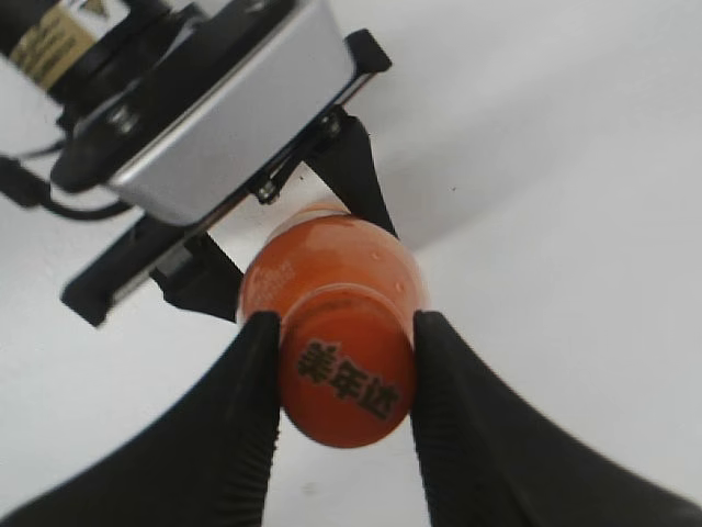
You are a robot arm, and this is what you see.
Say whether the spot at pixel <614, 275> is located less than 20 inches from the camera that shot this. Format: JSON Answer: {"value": true}
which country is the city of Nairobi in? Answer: Nairobi is in Kenya.
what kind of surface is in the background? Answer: A plain whitish surface
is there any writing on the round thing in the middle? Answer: Yes, it has dark Chinese characters printed on it.
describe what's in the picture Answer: Two dark gripper fingers reach in from the bottom toward an orange bottle seen cap-first, with another black and silver gripper at its far end.
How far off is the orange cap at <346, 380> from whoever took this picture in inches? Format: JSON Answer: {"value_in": 4.2}
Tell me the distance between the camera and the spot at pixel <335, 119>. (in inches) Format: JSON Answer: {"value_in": 9.0}
